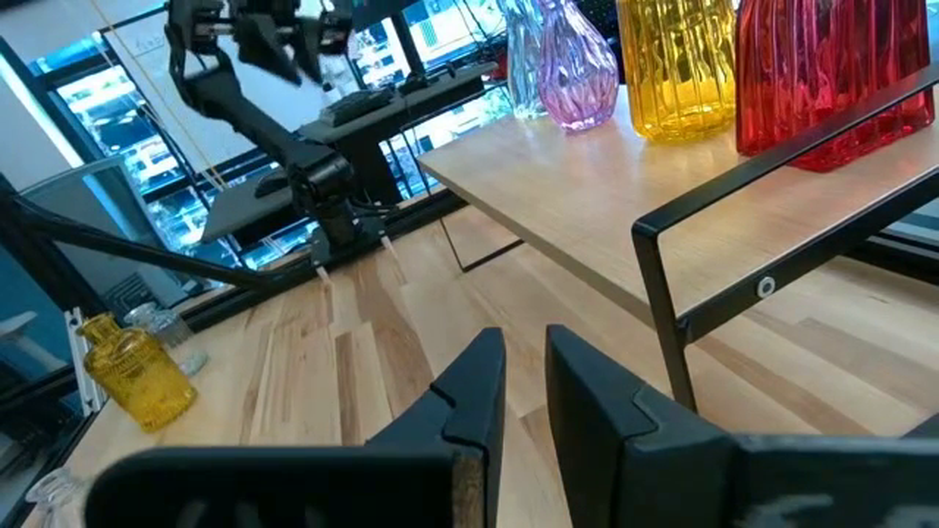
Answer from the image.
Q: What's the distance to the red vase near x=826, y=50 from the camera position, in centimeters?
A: 18.7
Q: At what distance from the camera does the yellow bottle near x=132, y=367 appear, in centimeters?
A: 48.3
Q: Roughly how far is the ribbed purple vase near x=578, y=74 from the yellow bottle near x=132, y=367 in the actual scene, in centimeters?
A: 51.3
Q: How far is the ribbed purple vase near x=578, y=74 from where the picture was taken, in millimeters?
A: 350
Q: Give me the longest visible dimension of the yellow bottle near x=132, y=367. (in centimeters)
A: 13.1
